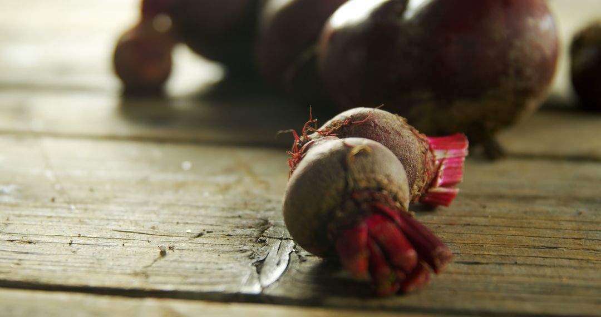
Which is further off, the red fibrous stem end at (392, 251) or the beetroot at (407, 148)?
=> The beetroot.
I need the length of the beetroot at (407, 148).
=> About 69 mm.
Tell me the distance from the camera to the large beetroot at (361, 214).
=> About 298 mm.
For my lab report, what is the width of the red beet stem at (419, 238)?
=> About 8 mm.
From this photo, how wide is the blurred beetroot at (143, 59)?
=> About 42 mm.
